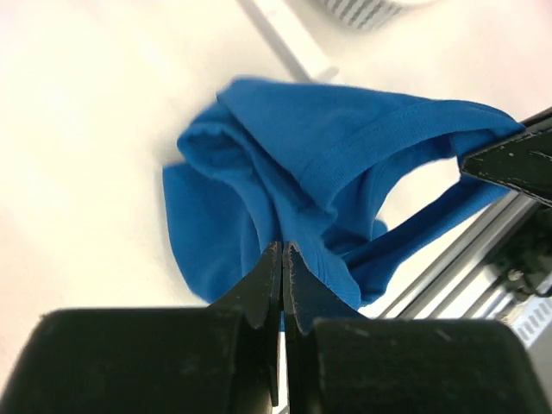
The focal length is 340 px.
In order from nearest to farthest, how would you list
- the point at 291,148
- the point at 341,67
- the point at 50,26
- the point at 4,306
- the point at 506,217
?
the point at 291,148, the point at 4,306, the point at 50,26, the point at 341,67, the point at 506,217

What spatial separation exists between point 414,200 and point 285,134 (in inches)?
8.33

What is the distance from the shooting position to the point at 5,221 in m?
0.276

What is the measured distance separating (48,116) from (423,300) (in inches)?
16.19

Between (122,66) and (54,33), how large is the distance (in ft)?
0.203

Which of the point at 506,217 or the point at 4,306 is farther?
the point at 506,217

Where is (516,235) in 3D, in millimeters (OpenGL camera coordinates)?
(279, -32, -395)

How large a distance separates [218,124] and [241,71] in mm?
91

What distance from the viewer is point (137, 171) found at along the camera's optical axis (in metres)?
0.304

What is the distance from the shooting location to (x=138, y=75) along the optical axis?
31.1cm

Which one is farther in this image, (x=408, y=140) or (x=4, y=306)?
(x=4, y=306)

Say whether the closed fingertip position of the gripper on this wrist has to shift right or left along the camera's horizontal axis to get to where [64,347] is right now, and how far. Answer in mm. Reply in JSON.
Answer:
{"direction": "left", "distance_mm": 22}

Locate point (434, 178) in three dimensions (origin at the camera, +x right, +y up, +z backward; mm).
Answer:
(175, 34, -382)

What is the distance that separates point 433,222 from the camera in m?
0.221

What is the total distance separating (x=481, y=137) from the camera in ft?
0.631

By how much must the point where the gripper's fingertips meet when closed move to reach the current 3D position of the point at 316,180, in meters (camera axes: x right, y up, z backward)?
(0.020, 0.035, -0.048)

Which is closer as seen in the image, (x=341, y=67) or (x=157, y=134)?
(x=157, y=134)

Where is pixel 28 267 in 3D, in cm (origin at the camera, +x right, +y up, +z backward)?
(-21.0, -5.0, -27.7)

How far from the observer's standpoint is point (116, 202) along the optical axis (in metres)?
0.298

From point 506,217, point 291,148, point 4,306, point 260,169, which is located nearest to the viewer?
point 291,148

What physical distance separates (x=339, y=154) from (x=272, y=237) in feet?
0.219

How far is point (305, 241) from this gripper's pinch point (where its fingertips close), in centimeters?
5.3

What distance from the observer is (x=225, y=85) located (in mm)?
330

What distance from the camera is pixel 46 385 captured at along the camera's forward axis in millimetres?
30

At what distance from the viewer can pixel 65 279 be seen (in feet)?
0.929

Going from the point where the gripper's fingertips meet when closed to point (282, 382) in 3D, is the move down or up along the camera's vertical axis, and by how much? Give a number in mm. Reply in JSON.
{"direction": "down", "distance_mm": 33}

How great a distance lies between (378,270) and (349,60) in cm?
24.7
